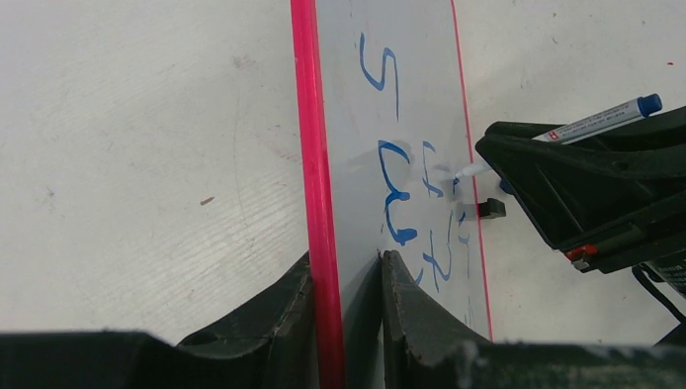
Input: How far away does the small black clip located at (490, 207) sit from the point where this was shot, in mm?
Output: 391mm
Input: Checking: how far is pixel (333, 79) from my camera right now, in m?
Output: 0.134m
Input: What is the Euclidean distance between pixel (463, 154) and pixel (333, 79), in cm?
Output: 24.7cm
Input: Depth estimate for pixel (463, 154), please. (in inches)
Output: 14.1in
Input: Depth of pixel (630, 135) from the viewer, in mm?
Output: 223mm
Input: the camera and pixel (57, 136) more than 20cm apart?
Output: yes
